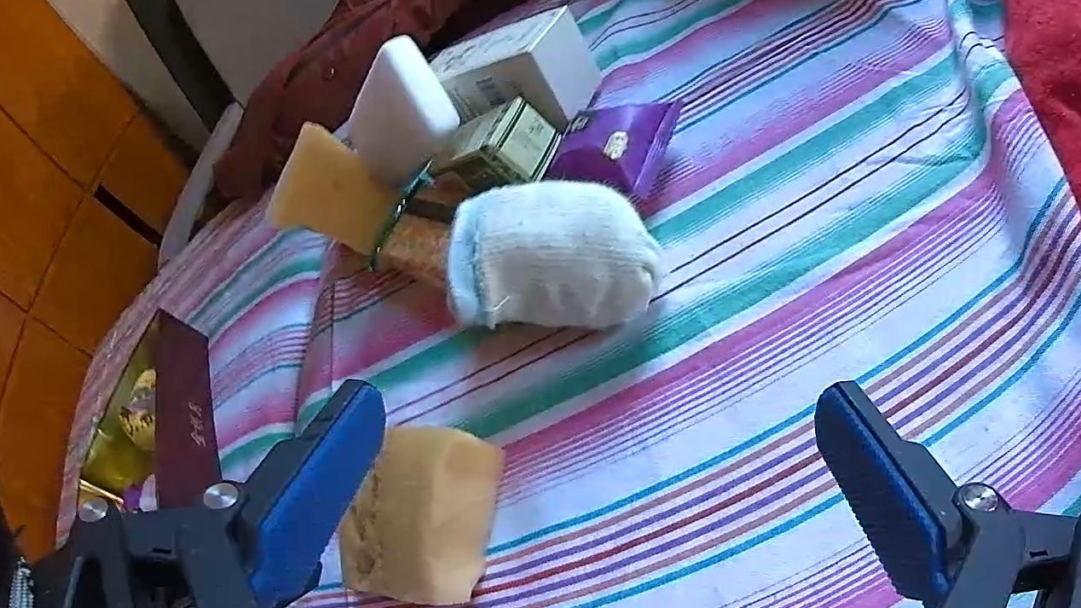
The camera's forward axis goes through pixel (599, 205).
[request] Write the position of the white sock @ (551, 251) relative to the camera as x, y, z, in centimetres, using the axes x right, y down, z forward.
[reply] [-1.6, 0.7, 18.0]
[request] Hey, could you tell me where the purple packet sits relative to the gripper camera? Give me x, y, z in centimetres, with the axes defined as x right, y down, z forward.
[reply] [0.6, -3.6, 22.5]
